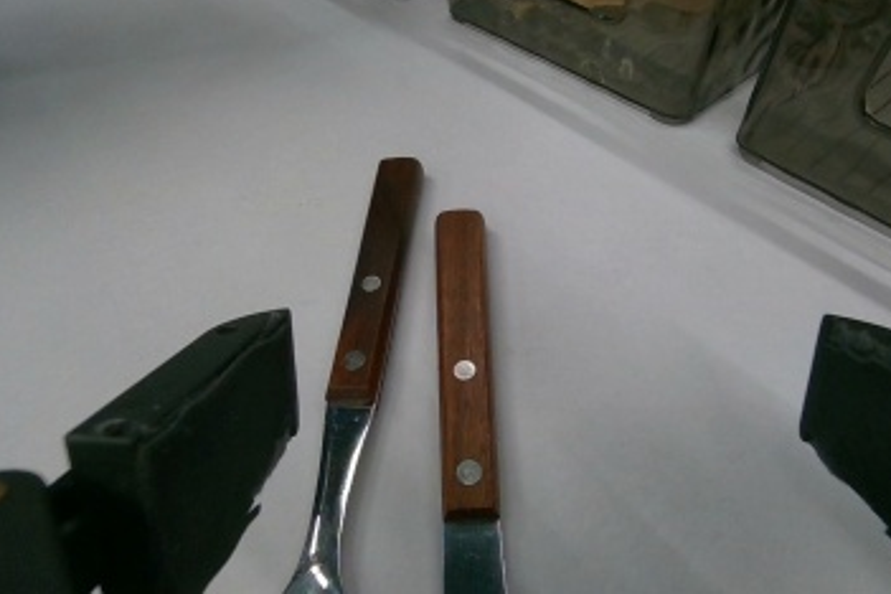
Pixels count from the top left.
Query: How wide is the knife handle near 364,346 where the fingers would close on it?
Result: ~13 mm.
